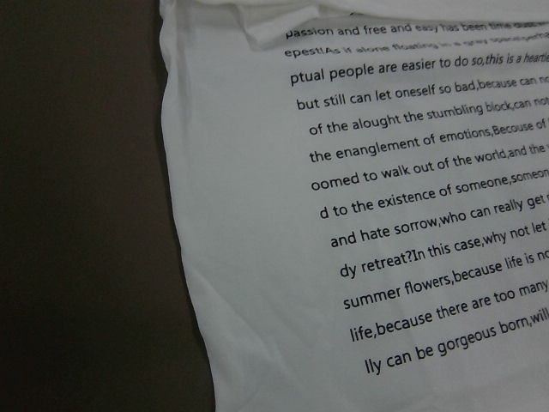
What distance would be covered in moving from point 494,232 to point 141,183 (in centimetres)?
27.4

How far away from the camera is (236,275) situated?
0.27 meters

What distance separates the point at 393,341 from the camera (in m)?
0.28

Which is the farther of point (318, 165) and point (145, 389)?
point (318, 165)

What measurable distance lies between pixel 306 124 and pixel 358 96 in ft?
0.18

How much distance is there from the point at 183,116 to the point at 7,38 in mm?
133

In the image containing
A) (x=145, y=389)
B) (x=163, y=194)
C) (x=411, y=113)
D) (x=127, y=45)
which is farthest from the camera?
(x=411, y=113)

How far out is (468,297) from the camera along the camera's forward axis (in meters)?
0.30

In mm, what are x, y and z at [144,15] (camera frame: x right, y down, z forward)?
(-100, -148, 306)

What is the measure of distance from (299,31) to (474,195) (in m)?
0.20

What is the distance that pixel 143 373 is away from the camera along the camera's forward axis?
0.808ft

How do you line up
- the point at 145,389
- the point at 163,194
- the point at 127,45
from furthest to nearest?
the point at 127,45, the point at 163,194, the point at 145,389

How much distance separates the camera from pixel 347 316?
282 mm

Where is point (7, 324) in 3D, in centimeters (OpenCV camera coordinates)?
(-16.0, 7.0, 23.8)

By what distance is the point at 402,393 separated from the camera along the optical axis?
0.28m

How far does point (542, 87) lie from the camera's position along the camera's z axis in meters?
0.37

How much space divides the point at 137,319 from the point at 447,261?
228 mm

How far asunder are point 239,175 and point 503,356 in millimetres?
238

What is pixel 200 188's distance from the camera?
0.28 metres

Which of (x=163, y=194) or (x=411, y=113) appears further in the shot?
(x=411, y=113)

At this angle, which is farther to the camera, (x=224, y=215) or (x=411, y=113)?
(x=411, y=113)

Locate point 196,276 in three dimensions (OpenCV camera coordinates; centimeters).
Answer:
(-5.2, 4.6, 26.6)

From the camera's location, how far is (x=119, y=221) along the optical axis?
0.870 ft
